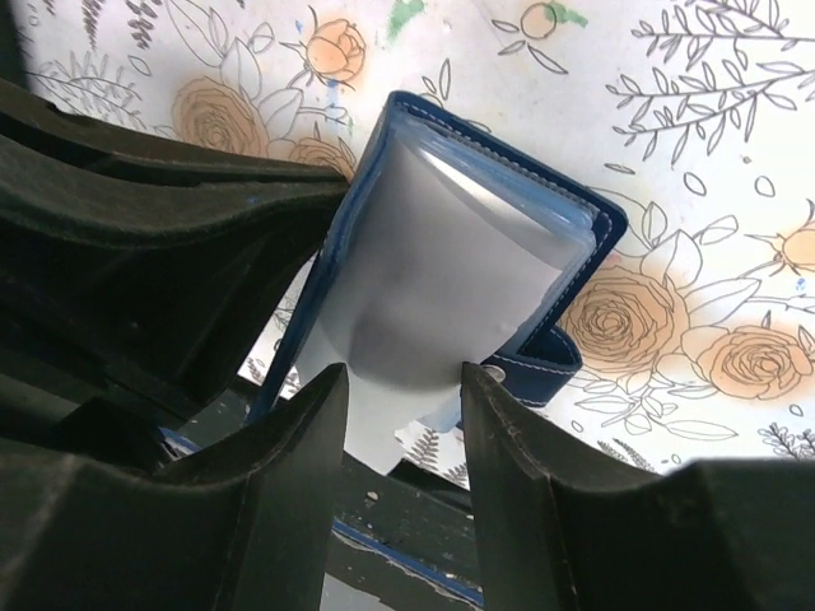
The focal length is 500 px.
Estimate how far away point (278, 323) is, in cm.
21.4
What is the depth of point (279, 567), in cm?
7.5
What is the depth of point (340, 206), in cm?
14.8
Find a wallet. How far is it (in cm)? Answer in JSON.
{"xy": [460, 248], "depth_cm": 14.1}
